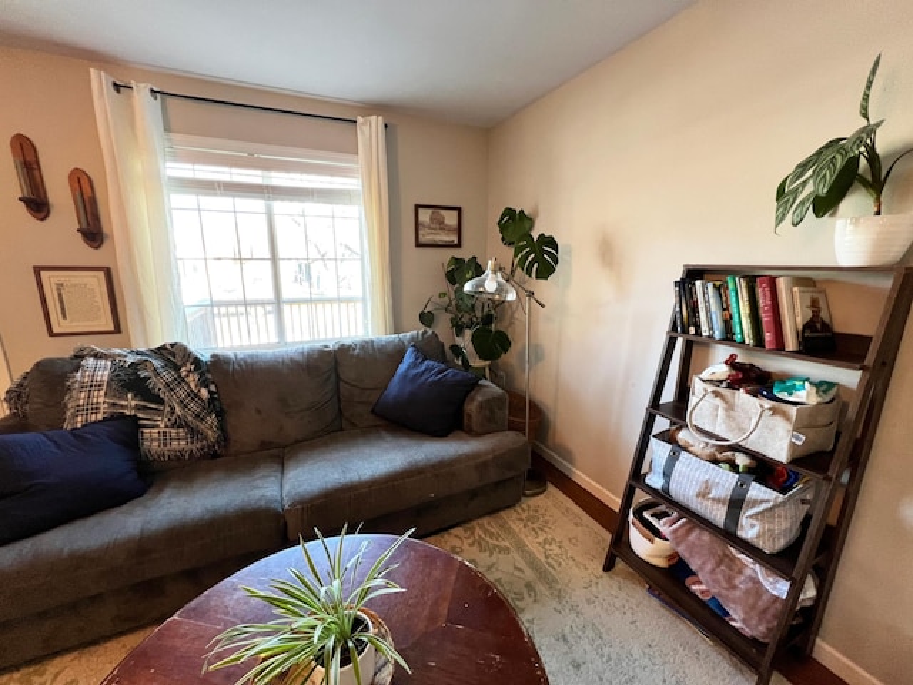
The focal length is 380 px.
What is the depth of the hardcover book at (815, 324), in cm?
117.1
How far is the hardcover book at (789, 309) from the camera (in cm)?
117.9
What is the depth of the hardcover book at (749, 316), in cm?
126.7
